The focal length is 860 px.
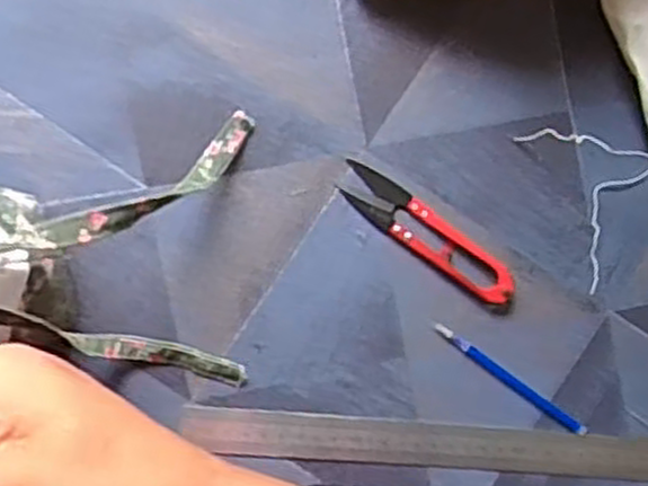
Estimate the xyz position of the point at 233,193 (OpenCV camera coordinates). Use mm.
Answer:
(-49, -27, 506)

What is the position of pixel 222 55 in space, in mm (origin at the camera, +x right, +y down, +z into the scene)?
(-55, -105, 512)

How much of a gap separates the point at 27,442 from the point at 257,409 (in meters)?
0.246

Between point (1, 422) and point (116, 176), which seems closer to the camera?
point (1, 422)

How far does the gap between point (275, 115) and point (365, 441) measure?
19.6 cm

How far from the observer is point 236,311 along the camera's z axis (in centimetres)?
50.7

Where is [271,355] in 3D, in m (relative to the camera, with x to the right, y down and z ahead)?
(-0.029, 0.066, 0.506)

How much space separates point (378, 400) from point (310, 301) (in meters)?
0.070

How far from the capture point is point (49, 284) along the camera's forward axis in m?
0.464

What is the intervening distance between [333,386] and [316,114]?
15.7 centimetres

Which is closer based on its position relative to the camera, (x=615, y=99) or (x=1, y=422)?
(x=1, y=422)

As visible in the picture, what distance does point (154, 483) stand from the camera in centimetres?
27.1

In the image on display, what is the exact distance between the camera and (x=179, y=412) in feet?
1.639

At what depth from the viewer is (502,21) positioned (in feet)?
1.637

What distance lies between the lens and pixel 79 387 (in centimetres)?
28.3

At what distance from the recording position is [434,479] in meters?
0.503

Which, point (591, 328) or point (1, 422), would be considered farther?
point (591, 328)

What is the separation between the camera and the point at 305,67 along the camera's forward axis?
20.06 inches

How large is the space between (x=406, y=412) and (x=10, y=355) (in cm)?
27.0

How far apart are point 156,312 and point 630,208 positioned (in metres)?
0.284

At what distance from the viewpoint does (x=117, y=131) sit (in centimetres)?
50.7
